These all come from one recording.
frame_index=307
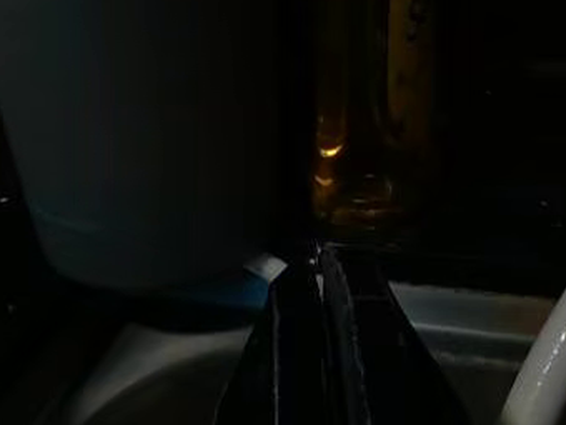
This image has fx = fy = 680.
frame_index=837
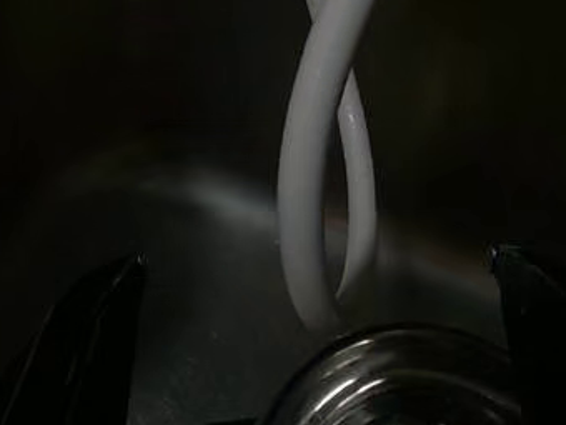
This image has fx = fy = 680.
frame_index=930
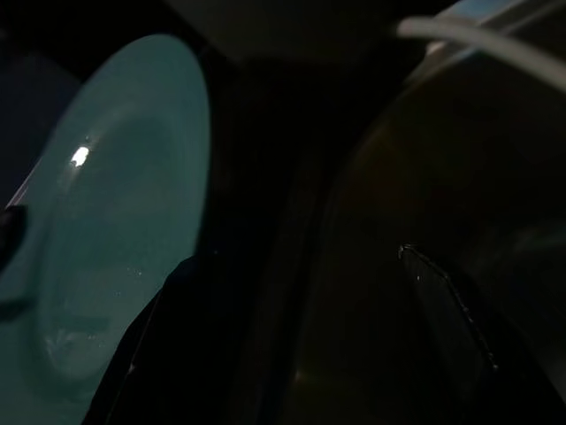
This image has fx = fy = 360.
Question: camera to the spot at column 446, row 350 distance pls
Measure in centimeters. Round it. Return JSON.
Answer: {"answer_cm": 7}

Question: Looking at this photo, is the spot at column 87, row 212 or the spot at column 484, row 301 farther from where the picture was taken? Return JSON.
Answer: {"answer": "spot at column 87, row 212"}

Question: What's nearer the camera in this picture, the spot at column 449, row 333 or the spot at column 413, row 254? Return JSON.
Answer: {"answer": "spot at column 449, row 333"}

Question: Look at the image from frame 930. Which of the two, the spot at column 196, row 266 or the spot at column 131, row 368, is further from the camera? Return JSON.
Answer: {"answer": "spot at column 196, row 266"}

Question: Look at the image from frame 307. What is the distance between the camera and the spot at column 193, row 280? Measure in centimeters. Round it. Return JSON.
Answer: {"answer_cm": 28}

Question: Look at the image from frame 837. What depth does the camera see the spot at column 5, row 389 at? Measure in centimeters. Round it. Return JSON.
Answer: {"answer_cm": 7}

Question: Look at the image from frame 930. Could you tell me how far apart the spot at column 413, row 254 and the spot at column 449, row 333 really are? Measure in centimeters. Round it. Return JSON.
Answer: {"answer_cm": 4}

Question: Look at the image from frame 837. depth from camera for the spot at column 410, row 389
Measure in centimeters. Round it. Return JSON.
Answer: {"answer_cm": 31}

